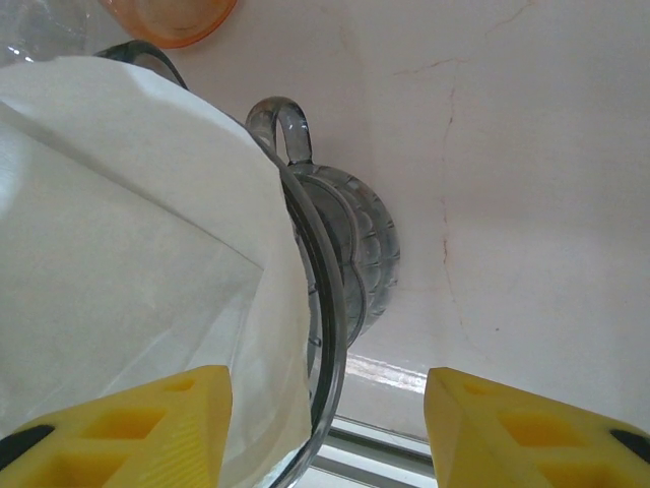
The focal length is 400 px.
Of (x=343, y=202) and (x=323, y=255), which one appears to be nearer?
(x=323, y=255)

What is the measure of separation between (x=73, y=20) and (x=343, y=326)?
1.100ft

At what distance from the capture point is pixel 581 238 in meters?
0.219

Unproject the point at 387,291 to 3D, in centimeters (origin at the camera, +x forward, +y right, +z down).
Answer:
(22.8, 3.7, 2.7)

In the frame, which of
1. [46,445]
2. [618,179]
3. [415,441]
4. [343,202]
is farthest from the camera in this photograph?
[415,441]

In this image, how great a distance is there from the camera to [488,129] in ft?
0.749

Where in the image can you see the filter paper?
(132, 234)

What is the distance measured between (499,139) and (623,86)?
0.217 feet

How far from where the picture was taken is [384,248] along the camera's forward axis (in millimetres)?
215

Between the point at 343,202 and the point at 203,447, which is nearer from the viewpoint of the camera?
the point at 203,447

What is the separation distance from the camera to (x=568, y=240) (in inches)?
8.68

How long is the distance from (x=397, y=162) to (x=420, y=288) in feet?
0.254

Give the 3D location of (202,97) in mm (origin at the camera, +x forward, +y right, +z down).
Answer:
(272, -82, -100)

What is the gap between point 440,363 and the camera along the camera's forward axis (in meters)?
0.241

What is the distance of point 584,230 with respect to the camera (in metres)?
0.218

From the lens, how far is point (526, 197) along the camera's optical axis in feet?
0.738

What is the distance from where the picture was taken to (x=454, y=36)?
23.0 centimetres

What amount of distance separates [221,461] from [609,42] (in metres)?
0.266
